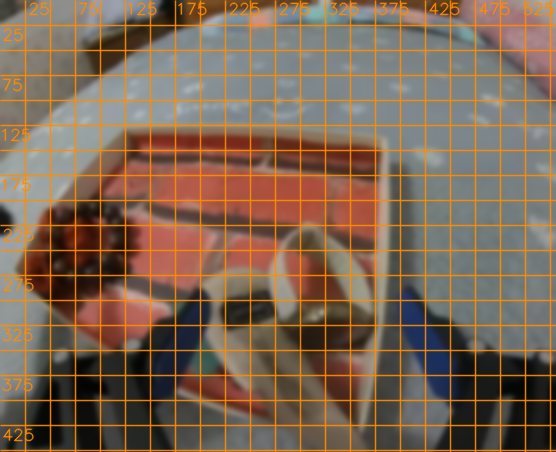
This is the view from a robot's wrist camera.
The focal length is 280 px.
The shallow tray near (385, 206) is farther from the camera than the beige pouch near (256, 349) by 2.1 in.
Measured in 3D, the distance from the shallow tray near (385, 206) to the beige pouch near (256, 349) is 5.0 in.
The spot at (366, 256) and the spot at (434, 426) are 5.1 in apart.
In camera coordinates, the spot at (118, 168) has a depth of 12.4 in.
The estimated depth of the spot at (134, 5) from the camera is 42.1 in.
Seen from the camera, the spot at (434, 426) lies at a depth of 4.3 in.
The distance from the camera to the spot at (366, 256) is 7.7 in.
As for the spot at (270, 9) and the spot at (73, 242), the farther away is the spot at (270, 9).
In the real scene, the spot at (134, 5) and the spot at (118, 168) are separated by 62.2 in, point to point.
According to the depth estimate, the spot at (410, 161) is 10.2 in from the camera.
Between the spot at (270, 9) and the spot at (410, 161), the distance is 47.1 in.
